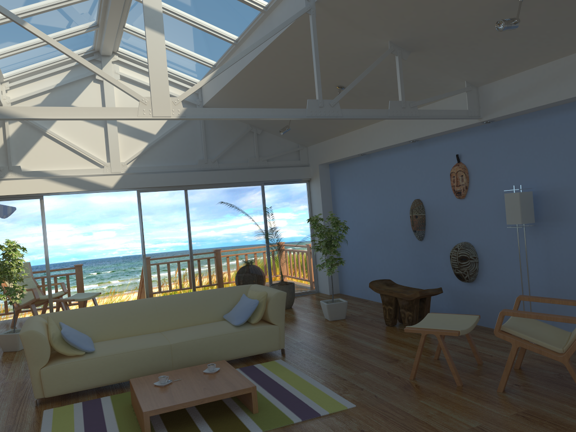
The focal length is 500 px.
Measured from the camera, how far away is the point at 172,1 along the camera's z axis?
562 centimetres

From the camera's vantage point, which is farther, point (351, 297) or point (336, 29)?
point (351, 297)

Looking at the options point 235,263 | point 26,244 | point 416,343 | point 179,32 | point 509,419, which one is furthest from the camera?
point 235,263

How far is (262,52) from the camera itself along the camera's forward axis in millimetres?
5549

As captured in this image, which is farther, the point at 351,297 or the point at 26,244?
the point at 351,297

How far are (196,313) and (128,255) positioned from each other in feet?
29.8

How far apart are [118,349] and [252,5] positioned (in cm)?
364

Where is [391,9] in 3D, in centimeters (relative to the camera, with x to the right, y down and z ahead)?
(86, -172, 417)

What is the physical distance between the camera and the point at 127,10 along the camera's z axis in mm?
6059

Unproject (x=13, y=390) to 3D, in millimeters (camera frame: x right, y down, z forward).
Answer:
(-2581, 1635, 4686)

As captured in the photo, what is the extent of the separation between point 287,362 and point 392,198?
3.02 meters

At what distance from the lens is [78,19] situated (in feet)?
19.8

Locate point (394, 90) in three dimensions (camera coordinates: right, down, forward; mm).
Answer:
(1207, -1417, 5646)

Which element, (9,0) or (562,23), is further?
(9,0)

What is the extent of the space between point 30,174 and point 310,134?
163 inches

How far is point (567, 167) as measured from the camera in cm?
446

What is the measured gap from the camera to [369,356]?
15.7 feet

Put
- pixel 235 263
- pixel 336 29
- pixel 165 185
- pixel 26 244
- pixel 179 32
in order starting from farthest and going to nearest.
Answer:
pixel 235 263, pixel 165 185, pixel 26 244, pixel 179 32, pixel 336 29

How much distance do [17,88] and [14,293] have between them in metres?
2.86

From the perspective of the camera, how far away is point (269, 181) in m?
8.37

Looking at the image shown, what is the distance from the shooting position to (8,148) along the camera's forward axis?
684 centimetres

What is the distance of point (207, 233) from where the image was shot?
795cm

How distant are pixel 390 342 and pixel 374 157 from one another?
2.95 meters
